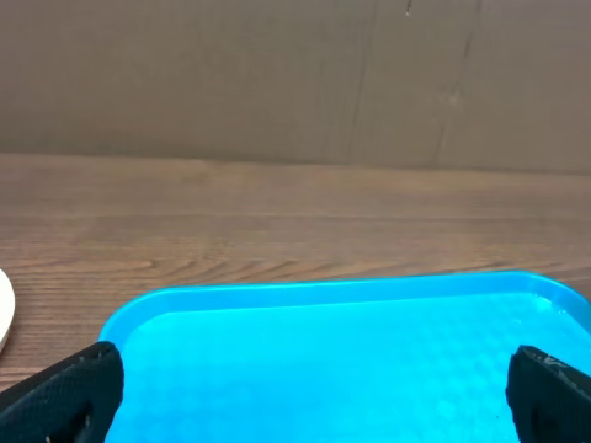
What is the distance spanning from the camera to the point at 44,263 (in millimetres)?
372

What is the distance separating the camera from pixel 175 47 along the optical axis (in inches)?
20.46

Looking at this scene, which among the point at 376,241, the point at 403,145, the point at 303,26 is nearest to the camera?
the point at 376,241

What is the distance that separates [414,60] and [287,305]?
0.399 metres

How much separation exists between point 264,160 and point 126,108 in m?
0.202

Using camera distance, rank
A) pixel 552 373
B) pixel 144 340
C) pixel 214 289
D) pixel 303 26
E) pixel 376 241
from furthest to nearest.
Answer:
pixel 303 26 > pixel 376 241 > pixel 214 289 > pixel 144 340 > pixel 552 373

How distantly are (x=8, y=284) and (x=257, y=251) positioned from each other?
206 millimetres

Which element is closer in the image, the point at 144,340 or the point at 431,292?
the point at 144,340

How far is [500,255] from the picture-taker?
43.6 centimetres

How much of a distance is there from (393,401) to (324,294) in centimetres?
10.8

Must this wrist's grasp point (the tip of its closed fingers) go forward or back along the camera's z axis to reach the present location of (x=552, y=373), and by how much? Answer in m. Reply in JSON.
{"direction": "back", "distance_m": 0.019}

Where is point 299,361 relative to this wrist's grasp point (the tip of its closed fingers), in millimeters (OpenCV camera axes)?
(-1, 68, 197)

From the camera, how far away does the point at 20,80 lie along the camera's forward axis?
533 mm

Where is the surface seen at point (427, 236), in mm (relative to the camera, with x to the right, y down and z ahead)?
(155, 18, 459)

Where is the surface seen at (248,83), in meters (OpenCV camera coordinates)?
(-0.064, -0.189, 0.549)

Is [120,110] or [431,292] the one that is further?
[120,110]

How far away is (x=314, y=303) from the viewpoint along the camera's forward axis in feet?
1.131

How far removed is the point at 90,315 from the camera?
1.056 ft

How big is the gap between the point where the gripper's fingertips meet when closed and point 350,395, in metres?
0.197

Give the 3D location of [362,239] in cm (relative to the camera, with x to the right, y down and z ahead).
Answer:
(7.5, 2.0, 44.5)

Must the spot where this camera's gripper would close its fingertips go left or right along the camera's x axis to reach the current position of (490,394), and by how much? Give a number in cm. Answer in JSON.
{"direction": "right", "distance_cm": 13.4}

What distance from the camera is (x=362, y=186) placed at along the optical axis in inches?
22.09

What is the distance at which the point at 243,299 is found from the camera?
33.6 centimetres

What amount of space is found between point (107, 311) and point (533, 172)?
0.664m

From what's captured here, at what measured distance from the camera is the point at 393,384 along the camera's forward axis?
27.9 cm

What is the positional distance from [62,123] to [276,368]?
0.480m

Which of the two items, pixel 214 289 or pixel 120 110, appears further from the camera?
pixel 120 110
